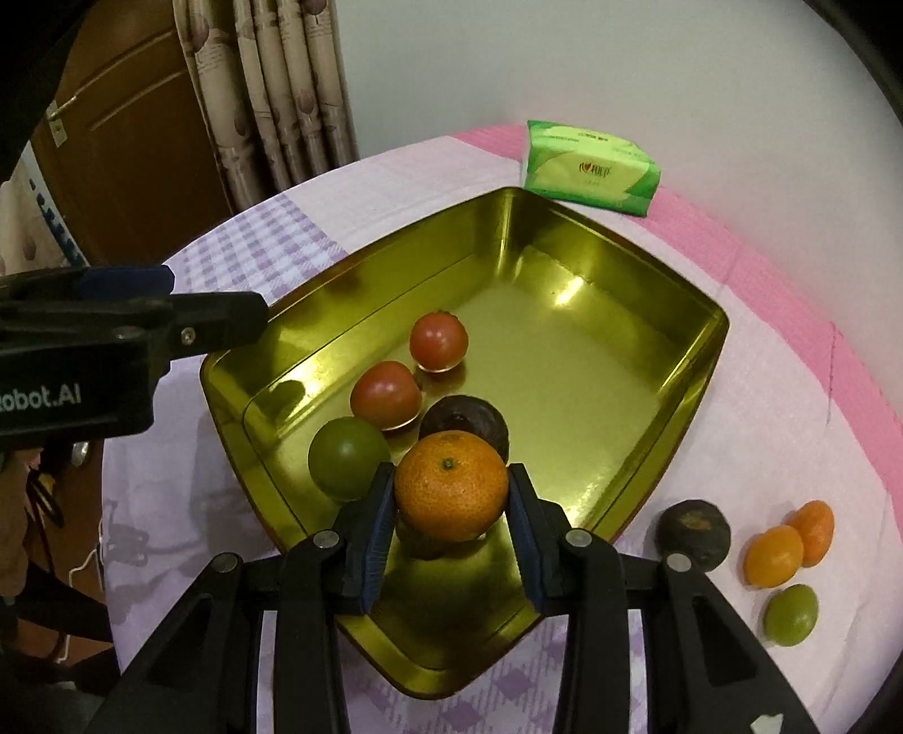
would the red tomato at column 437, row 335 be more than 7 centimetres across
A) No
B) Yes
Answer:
A)
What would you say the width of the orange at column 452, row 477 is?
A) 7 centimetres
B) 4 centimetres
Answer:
B)
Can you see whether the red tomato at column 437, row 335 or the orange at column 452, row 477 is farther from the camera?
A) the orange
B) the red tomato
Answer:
B)
